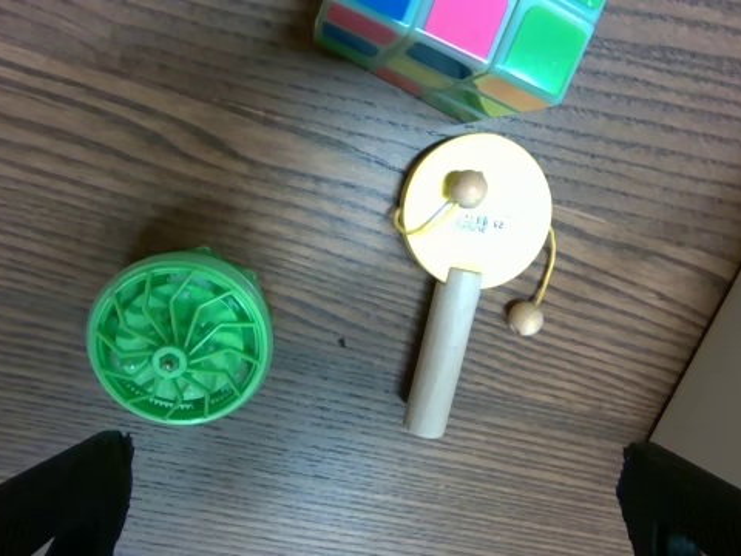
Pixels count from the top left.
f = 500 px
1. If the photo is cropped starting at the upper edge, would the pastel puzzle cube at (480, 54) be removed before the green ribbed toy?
yes
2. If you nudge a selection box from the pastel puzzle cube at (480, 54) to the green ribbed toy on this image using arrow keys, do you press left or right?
left
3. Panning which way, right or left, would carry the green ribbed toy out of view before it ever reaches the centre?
right
